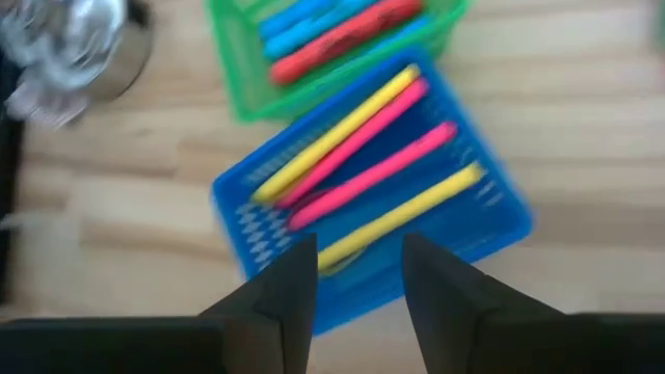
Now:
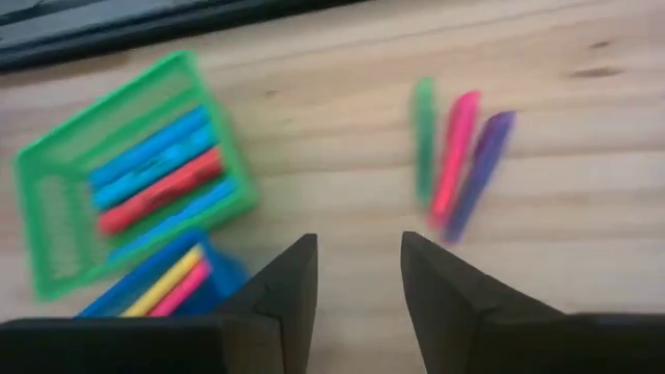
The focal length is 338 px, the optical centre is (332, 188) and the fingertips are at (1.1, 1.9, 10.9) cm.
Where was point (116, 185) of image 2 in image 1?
[292, 32]
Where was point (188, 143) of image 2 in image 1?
out of view
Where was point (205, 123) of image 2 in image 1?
out of view
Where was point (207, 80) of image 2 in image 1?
out of view
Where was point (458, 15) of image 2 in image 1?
out of view
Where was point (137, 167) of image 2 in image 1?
[316, 12]
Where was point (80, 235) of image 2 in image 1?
[258, 80]
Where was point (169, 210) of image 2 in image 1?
[344, 58]
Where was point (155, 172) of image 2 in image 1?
[334, 18]
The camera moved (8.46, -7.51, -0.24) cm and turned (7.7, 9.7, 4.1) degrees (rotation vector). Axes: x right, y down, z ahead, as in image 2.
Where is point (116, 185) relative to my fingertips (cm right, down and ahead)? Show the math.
Match in image 1: (292, 32)
Lens distortion: small
With the camera's turn undone = (292, 32) rotated by (-7.7, -9.7, -4.1) degrees = (226, 85)
Parallax in x = 226 - 116 = 110 px
Pixels from centre = 226 - 332 = -106 px
Depth = (focal length * move right - pixels from centre * move ahead) / parallax = (338 * 8.46 - (-106) * (-0.24)) / 110 = (2859.48 - 25.44) / 110 = 2834.04 / 110 = 25.8 cm
Right of the camera ≈ -16.7 cm
Down from the camera ≈ -0.3 cm
Offset = (right, down, depth) - fingertips = (-16.7, -0.3, 25.8) - (1.1, 1.9, 10.9) = (-17.8, -2.2, 14.9) cm
Between the fingers? no
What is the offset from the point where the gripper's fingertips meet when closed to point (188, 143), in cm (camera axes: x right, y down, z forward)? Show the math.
Match in image 1: out of view, so can't triangulate
Estimated depth ≈ 24.7 cm
Right of the camera = (x - centre x) * depth / focal length = (188 - 332) * 24.7 / 338 = -10.5 cm
Down from the camera = (y - centre y) * depth / focal length = (143 - 188) * 24.7 / 338 = -3.3 cm
Offset = (right, down, depth) - fingertips = (-10.5, -3.3, 24.7) - (1.1, 1.9, 10.9) = (-11.6, -5.2, 13.8) cm
Between the fingers? no
